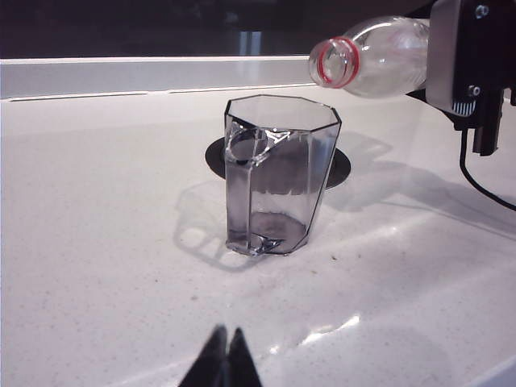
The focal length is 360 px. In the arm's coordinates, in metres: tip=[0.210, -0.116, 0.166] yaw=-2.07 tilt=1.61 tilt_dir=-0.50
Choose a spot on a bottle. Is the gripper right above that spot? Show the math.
Bottle: at (376, 60)
Going straight down, the gripper lands: below the image
Gap right in the image ≈ 0.082 m
Gap up in the image ≈ 0.202 m
Image right, in the arm's axes = (cos(yaw), sin(yaw)) = (cos(-2.07), sin(-2.07)) = (-0.479, -0.878)
Image up, in the arm's axes = (-sin(yaw), cos(yaw)) = (0.878, -0.479)
Move = gap right × image right + gap up × image up = 0.082 × (-0.479, -0.878) + 0.202 × (0.878, -0.479) = (0.138, -0.169) m
Target = tip + move = (0.210, -0.116) + (0.138, -0.169) = (0.348, -0.285) m
Length of the move = √(0.138² + (-0.169)²) = 0.218 m
Lined up (within 0.02 m)? 0.218 ≥ 0.02, so no
